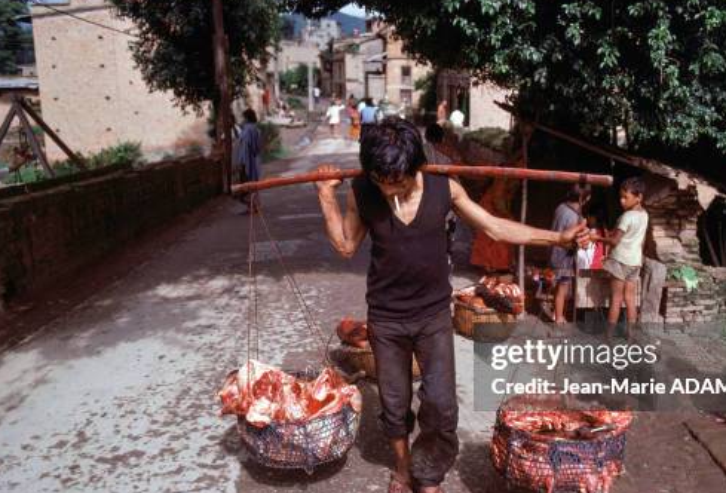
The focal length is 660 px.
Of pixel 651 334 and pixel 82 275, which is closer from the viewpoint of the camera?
pixel 651 334

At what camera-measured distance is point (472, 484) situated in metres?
4.02

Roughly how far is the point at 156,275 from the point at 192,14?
32.1 ft

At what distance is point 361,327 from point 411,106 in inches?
1339

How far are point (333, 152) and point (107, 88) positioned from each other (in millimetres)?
9903

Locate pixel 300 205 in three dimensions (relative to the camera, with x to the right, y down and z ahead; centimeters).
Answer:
(-133, -87, 1429)

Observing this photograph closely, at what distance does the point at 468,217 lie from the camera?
360 cm

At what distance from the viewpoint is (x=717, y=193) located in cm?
644

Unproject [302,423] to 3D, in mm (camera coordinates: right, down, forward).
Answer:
(-343, 1003, 3720)

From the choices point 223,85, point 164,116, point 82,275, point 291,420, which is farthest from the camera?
point 164,116

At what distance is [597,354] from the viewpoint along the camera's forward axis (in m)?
6.09

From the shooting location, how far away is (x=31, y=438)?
4.67 metres

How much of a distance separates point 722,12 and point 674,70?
59 cm

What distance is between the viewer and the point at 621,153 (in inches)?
283

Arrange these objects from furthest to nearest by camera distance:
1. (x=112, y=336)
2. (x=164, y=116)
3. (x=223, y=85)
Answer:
(x=164, y=116) > (x=223, y=85) > (x=112, y=336)

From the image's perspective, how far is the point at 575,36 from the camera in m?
5.94

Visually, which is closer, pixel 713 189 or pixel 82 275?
pixel 713 189

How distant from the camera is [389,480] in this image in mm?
4065

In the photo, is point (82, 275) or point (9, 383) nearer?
point (9, 383)

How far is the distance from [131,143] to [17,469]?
24.8 meters

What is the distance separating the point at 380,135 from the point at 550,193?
796 cm

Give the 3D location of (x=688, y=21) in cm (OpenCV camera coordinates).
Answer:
(299, -207, 599)

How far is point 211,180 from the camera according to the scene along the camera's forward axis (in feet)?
54.0
